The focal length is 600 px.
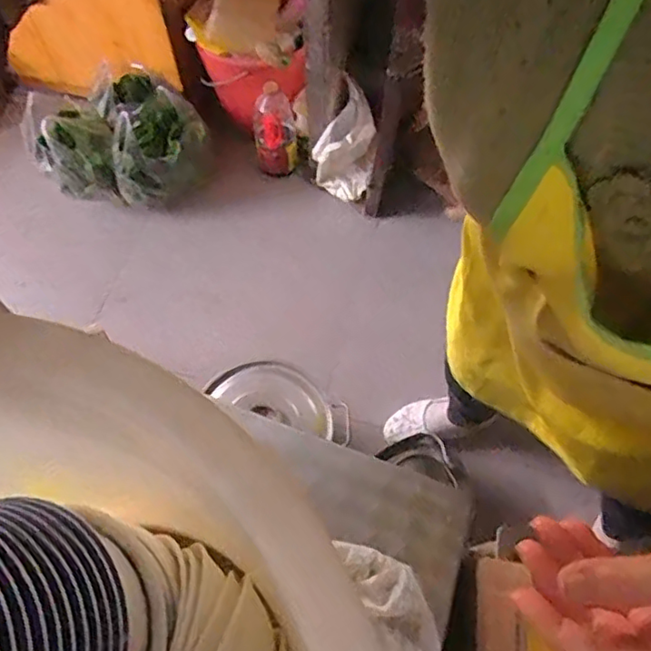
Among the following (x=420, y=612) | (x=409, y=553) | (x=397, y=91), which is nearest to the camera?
(x=420, y=612)

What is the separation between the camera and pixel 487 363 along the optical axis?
861 millimetres

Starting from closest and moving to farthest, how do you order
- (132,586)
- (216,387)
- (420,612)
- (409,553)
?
(132,586) → (420,612) → (409,553) → (216,387)

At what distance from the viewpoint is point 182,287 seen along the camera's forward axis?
1.627 metres

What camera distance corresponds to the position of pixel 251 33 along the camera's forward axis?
5.111 feet

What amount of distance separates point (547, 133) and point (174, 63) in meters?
1.405

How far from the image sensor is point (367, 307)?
163.8cm

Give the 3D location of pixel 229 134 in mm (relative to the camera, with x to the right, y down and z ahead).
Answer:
(-260, -516, 1609)

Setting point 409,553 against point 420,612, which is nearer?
point 420,612

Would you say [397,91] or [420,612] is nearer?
[420,612]

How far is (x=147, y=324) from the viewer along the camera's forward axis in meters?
1.576

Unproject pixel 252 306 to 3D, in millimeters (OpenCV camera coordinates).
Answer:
(-201, -53, 1655)

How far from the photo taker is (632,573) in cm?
29.5

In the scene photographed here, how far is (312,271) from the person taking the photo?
5.454 ft

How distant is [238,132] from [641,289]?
1467mm

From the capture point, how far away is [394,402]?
5.209 ft

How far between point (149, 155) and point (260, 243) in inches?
14.52

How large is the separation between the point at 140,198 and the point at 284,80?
482 millimetres

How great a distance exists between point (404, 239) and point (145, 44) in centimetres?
82.2

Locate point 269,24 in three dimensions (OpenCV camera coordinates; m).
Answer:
(-0.150, -0.803, 1.580)

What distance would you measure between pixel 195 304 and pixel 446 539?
1.229 metres

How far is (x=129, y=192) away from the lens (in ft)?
4.942

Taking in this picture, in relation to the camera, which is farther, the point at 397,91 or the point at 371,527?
the point at 397,91
